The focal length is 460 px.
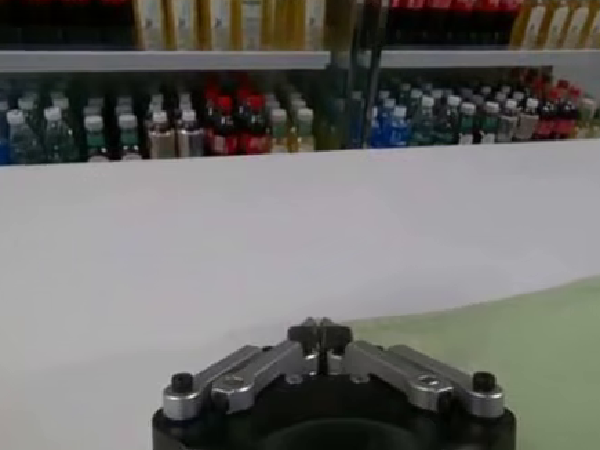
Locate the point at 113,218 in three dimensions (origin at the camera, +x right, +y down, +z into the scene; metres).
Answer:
(-0.126, -0.004, 0.303)

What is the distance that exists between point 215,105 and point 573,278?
3.056 ft

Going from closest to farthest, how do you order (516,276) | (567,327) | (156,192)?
1. (567,327)
2. (516,276)
3. (156,192)

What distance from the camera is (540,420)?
0.20m

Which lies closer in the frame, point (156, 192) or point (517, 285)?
point (517, 285)

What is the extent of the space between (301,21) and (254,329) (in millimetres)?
954

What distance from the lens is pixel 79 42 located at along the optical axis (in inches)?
36.48

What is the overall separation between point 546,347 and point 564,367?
0.01 m

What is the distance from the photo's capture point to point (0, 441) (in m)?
0.17

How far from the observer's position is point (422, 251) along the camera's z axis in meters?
0.30

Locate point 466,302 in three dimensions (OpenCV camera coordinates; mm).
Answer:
(96, 45, 265)

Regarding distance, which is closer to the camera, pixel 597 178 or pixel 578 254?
pixel 578 254

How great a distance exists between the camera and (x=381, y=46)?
1003mm

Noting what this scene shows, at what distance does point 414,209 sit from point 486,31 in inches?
41.85

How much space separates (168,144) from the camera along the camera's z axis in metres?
1.07

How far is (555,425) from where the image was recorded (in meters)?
0.20

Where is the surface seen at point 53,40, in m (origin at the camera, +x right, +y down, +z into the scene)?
(-0.505, -0.376, 0.911)

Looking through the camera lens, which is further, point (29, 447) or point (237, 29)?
point (237, 29)

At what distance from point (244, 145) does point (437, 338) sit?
952 mm

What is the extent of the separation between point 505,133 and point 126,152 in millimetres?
1050

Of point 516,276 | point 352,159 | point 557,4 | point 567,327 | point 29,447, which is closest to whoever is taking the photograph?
point 29,447

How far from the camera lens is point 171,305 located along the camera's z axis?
9.51 inches

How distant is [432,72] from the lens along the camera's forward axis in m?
1.43
